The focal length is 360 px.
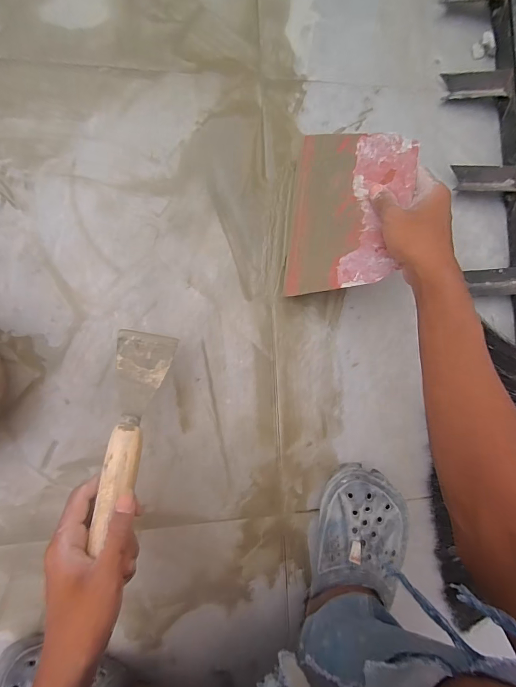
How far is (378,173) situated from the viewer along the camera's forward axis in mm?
422

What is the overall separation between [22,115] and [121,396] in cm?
38.9

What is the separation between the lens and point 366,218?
1.392ft

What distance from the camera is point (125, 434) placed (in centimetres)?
34.3

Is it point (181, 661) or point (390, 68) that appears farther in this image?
point (390, 68)

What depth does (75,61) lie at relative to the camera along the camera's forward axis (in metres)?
0.465

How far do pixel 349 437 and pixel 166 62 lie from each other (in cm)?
56.9

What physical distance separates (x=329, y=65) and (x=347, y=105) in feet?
0.211

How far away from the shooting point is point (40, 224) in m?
0.447

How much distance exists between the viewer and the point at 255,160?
0.498 m

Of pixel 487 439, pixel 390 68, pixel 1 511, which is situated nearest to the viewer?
pixel 487 439

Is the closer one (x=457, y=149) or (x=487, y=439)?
(x=487, y=439)

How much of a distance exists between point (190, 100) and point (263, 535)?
1.937 feet

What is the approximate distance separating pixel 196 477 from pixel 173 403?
3.92 inches

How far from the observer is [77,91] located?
0.463 m

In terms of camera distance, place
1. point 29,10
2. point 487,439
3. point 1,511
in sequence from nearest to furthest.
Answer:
point 487,439, point 1,511, point 29,10

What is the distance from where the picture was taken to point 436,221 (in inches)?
13.88

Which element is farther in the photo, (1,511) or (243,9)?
(243,9)

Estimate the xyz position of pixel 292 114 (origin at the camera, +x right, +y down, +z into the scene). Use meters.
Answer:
(0.049, -0.326, 0.508)

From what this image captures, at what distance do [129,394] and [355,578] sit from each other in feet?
1.046

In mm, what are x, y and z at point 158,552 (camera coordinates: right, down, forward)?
(-125, 262, 453)

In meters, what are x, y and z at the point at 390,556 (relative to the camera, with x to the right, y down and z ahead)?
(0.160, 0.257, 0.442)

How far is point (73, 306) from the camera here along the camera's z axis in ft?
1.466
